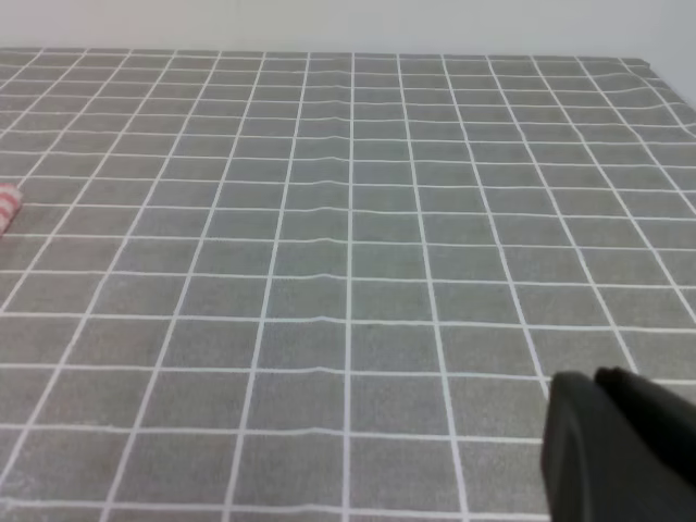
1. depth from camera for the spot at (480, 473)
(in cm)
29.1 cm.
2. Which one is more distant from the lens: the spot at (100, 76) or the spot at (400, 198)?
I think the spot at (100, 76).
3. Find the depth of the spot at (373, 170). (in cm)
It's roughly 53.2 cm from the lens.
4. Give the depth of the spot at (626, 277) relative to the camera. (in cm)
Somewhere near 41.4 cm.
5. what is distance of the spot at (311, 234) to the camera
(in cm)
Around 45.1 cm.
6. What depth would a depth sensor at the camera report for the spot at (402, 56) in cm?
Roughly 77.4 cm from the viewpoint.
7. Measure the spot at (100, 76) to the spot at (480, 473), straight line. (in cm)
Looks like 59.1 cm.
